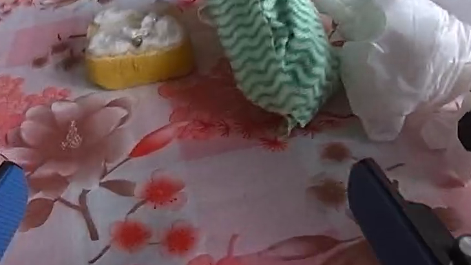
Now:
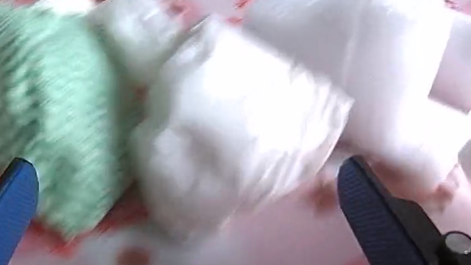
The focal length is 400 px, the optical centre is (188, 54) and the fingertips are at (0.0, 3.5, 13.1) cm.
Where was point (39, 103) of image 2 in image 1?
[286, 14]
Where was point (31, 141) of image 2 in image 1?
[278, 42]
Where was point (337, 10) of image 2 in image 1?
out of view
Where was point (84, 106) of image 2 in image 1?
[314, 23]
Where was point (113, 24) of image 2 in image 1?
out of view
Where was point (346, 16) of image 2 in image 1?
out of view
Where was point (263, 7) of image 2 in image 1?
out of view
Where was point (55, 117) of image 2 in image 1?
[298, 25]
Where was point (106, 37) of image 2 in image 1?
out of view
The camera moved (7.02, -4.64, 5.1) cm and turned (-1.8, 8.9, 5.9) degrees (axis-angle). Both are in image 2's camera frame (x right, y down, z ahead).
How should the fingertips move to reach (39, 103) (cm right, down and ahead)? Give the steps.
Same point in image 1: (286, 14)
Lens distortion: small
Without the rotation = (286, 14) rotated by (1.8, -8.9, -5.9) degrees = (217, -4)
Disparity in x = 217 - 39 = 178 px
Pixels from centre = 217 - 188 = 29 px
Depth = (focal length × move right - pixels from centre × move ahead) / disparity = (400 × 7.02 - 29 × 5.1) / 178 = (2808 - 147.9) / 178 = 2660.1 / 178 = 14.9 cm
Right of the camera ≈ -5.9 cm
Down from the camera ≈ 1.9 cm
Offset = (right, down, depth) - fingertips = (-5.9, 1.9, 14.9) - (0.0, 3.5, 13.1) = (-5.9, -1.6, 1.8) cm
Between the fingers? no
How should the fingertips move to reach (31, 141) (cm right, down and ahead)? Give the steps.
Same point in image 1: (278, 42)
Lens distortion: too large to triangulate
Estimated depth ≈ 13.7 cm
Right of the camera ≈ -5.8 cm
Down from the camera ≈ 3.2 cm
Offset = (right, down, depth) - fingertips = (-5.8, 3.2, 13.7) - (0.0, 3.5, 13.1) = (-5.8, -0.3, 0.6) cm
Between the fingers? no
